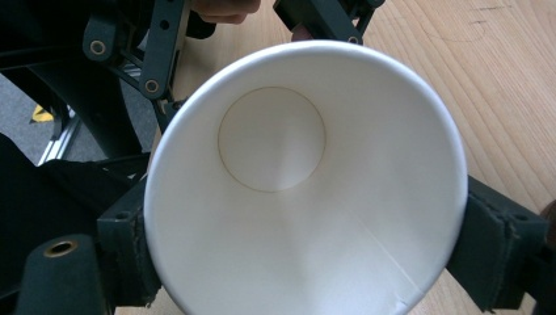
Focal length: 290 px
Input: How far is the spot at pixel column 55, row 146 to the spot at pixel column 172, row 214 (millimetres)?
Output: about 1280 mm
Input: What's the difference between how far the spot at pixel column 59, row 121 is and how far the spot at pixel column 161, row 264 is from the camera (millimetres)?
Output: about 1032 mm
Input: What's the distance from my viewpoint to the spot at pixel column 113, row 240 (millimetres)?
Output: about 61 mm
